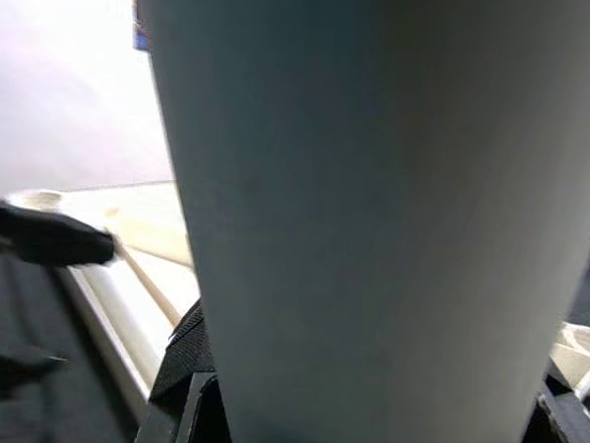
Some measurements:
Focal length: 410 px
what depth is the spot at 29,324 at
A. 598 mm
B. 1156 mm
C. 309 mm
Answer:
C
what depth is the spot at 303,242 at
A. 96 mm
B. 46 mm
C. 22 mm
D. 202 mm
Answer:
B
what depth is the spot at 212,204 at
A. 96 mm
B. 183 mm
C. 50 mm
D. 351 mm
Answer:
C
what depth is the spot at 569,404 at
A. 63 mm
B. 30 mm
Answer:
A
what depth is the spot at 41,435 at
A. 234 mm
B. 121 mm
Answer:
A
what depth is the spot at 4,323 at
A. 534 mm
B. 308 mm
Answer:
B
